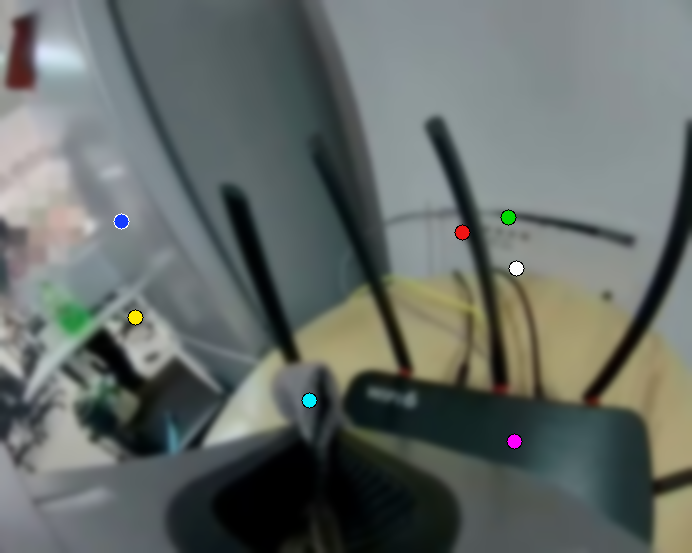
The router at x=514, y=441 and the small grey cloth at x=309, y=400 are six inches apart.
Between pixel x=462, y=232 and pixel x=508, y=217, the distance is three inches.
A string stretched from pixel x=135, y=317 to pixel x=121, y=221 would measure one hundred nine inches.
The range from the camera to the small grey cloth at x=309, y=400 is four inches.
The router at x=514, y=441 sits four inches from the camera.
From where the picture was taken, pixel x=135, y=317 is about seventy-nine inches away.
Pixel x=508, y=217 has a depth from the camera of twelve inches.
